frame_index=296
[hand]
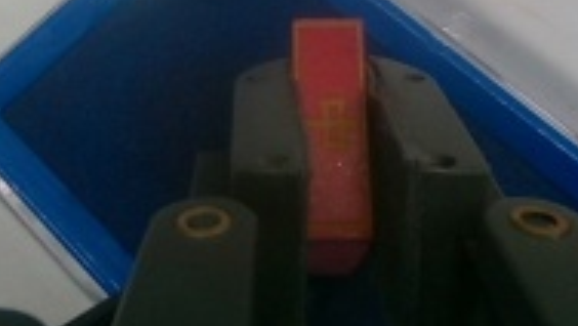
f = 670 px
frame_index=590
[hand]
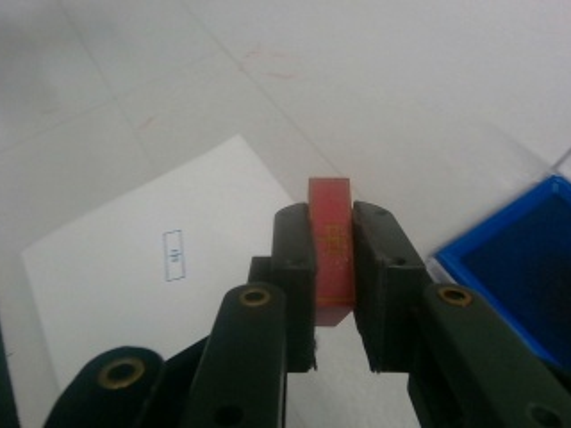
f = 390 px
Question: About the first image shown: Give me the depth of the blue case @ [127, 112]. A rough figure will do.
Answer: Its depth is about 5 inches.

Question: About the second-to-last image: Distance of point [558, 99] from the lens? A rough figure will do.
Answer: 6 inches, roughly.

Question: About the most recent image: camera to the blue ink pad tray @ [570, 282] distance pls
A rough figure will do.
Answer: Somewhere near 7 inches.

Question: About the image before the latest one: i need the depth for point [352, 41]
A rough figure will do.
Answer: Approximately 4 inches.

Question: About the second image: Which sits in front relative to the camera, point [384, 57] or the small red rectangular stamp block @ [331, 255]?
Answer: The small red rectangular stamp block @ [331, 255].

